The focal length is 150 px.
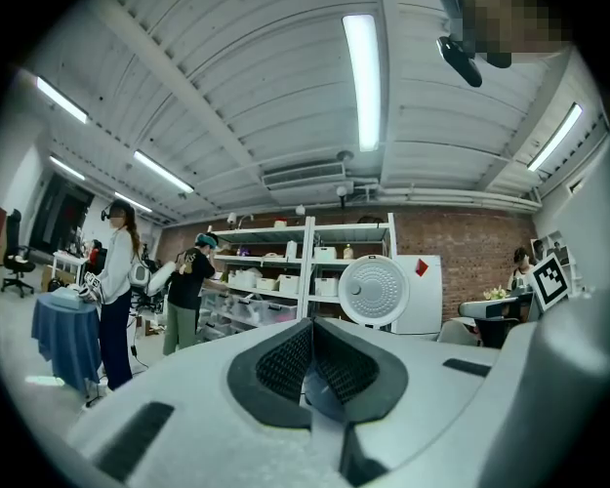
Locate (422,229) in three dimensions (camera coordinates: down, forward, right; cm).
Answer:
(-22.5, 194.0, 182.6)

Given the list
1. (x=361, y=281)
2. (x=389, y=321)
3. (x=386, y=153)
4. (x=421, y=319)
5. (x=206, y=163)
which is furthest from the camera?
(x=206, y=163)

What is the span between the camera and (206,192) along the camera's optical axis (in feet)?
9.629

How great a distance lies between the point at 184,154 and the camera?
1814 millimetres

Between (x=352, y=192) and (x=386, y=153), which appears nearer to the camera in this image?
(x=386, y=153)

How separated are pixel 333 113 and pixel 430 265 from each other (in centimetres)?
194.5

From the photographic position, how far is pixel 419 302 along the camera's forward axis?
1221 millimetres

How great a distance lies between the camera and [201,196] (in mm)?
3065

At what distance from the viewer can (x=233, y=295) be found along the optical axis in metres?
1.813

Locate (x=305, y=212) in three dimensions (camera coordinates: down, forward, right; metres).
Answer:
(-0.576, 2.637, 0.018)

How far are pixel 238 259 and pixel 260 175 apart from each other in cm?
137.1

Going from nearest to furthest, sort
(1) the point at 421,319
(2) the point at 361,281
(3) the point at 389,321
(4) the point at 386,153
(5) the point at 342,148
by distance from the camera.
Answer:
1. (3) the point at 389,321
2. (2) the point at 361,281
3. (1) the point at 421,319
4. (4) the point at 386,153
5. (5) the point at 342,148

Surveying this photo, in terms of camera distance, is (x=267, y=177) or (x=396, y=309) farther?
(x=267, y=177)

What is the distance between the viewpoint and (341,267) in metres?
1.876

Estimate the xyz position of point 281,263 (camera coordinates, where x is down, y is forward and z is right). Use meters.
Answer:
(0.245, 1.873, -0.301)

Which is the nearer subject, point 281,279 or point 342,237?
point 281,279

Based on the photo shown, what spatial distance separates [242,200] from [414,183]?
350.0 cm

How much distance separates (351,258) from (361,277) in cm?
113.3

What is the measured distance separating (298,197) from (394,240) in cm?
161.9

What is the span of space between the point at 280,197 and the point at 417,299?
2.402 m

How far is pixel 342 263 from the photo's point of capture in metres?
1.578

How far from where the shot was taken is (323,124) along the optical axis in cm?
142.2

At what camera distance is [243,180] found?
2509mm
